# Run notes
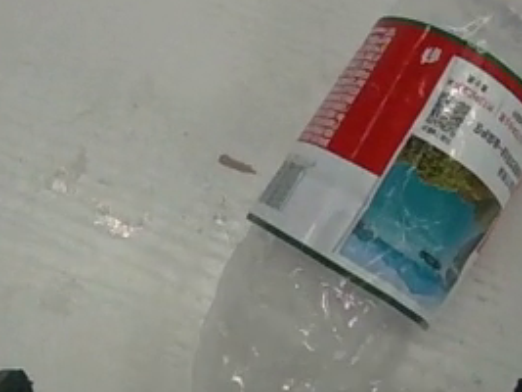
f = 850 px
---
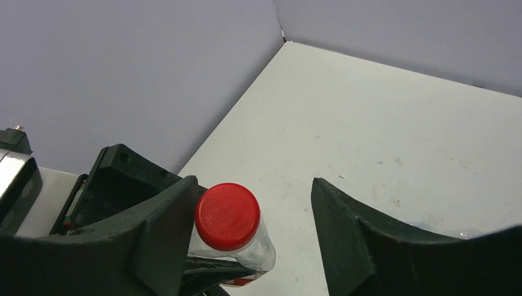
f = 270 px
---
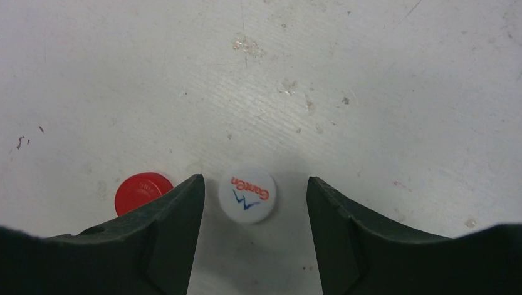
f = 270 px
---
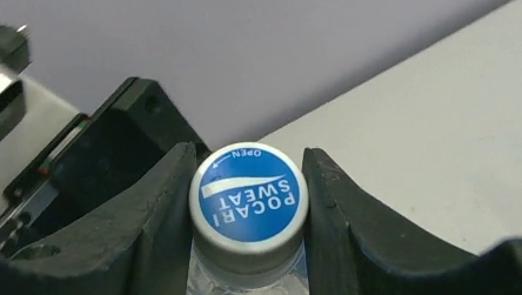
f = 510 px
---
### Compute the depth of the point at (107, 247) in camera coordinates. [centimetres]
7.8 centimetres

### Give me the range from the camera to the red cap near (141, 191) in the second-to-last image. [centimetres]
15.3 centimetres

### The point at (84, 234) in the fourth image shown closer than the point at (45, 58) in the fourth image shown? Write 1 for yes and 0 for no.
1

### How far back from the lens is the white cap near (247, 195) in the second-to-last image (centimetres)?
15.2 centimetres

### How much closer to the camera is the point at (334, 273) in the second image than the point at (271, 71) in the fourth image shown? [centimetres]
62.3 centimetres

